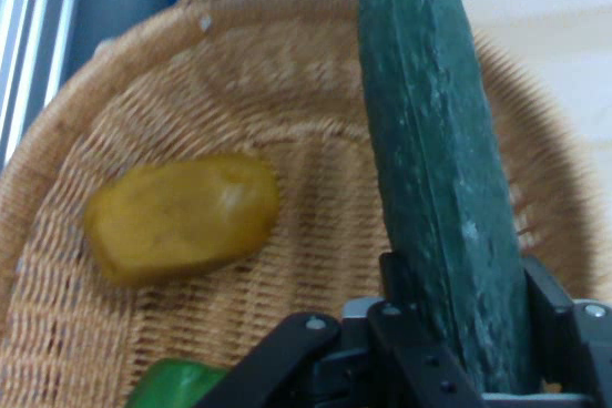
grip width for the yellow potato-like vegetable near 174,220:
5.1 cm
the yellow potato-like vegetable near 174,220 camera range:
29.9 cm
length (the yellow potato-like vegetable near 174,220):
8.7 cm
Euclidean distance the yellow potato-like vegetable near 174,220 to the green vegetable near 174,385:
7.0 cm
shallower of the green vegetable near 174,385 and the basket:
the green vegetable
